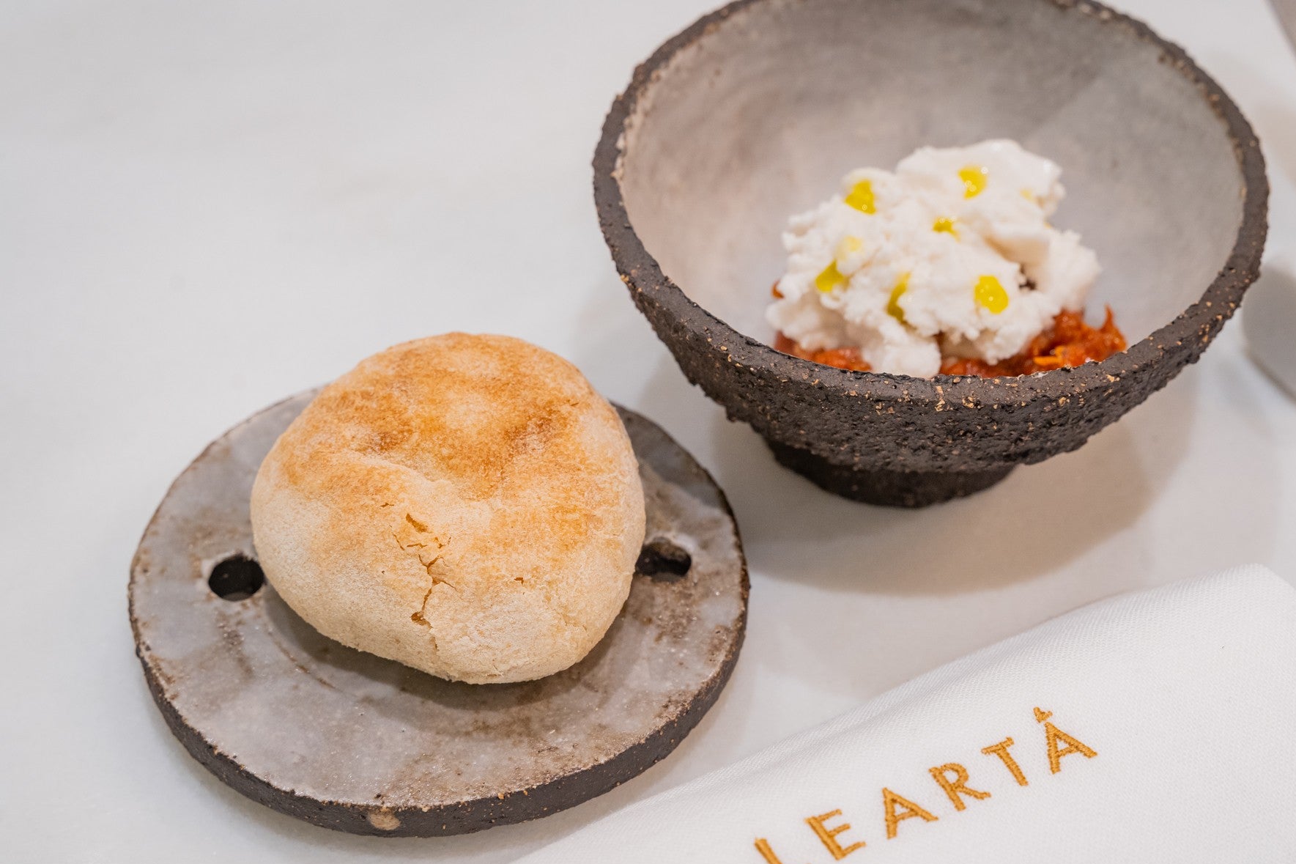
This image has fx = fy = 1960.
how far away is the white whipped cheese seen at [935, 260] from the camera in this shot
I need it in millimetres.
422 millimetres
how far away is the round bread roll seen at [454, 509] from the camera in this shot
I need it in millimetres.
381 millimetres
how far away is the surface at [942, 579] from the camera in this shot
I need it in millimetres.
448 millimetres
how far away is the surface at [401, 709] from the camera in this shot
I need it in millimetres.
391 millimetres
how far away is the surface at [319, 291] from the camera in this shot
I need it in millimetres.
509 millimetres
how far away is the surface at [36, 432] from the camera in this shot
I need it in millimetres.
463 millimetres
